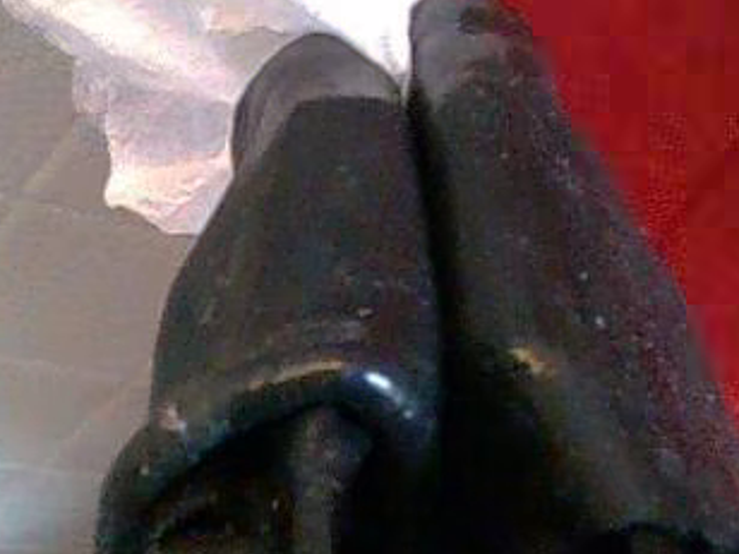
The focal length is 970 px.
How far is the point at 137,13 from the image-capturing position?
0.098 meters

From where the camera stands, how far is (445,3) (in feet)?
0.292

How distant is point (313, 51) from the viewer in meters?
0.083

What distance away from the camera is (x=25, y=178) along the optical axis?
315mm

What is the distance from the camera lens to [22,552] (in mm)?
598

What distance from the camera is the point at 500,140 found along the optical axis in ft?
0.215

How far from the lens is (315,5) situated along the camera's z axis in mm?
86

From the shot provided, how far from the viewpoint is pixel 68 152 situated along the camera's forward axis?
1.010 feet

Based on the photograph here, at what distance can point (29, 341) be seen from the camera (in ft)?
1.306
